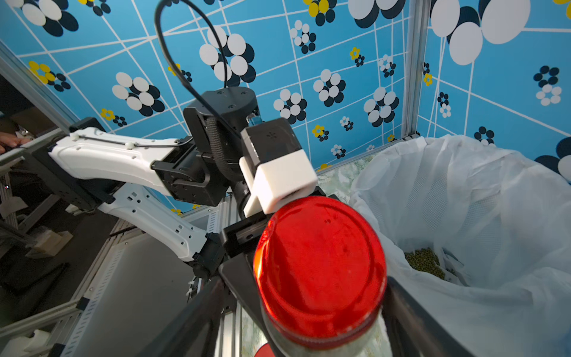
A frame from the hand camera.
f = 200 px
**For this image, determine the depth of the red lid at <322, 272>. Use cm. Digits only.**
8.0

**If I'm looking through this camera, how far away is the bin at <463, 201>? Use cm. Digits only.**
34.6

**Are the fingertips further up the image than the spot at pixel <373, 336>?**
yes

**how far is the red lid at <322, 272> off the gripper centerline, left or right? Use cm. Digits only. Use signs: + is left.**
-1.0

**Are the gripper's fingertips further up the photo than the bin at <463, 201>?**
no

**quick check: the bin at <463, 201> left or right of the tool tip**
right

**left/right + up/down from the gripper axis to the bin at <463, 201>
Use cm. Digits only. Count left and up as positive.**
-28.6, -10.6

